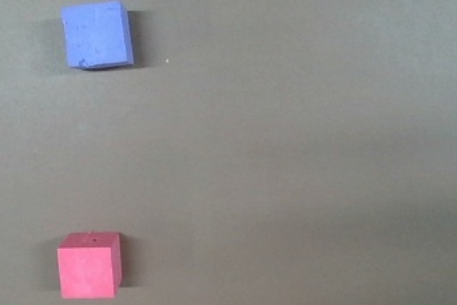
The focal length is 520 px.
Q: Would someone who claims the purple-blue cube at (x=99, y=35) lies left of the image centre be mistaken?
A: no
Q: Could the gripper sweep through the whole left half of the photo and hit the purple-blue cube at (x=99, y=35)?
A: yes
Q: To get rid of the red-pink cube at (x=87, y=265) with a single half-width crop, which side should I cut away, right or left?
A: left
